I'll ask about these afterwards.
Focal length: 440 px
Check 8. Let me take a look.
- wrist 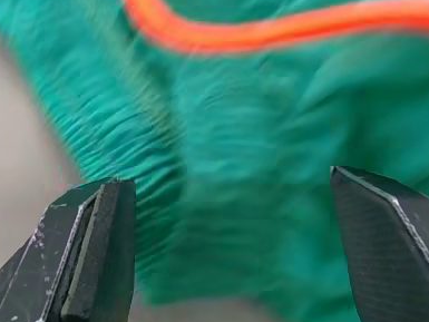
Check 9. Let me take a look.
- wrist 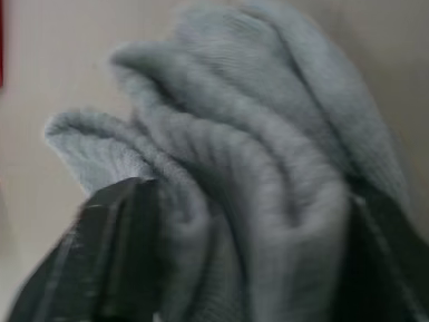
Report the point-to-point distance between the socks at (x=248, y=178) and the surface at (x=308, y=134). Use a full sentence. The vector from the socks at (x=248, y=178) to the surface at (x=308, y=134) has a length of 1.5 centimeters.
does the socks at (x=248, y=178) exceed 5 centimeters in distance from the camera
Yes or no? yes
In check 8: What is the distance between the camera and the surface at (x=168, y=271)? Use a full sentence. Along the camera's viewing axis, the surface at (x=168, y=271) is 9.9 centimeters out.
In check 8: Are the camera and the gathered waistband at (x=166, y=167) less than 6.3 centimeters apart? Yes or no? no
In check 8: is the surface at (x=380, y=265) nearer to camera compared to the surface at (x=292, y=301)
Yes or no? yes
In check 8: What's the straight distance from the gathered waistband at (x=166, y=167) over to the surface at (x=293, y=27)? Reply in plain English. Straight-line distance, the gathered waistband at (x=166, y=167) to the surface at (x=293, y=27): 3.9 centimeters.
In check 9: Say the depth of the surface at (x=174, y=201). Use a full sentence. Judging by eye, the surface at (x=174, y=201) is 8.9 centimeters from the camera.
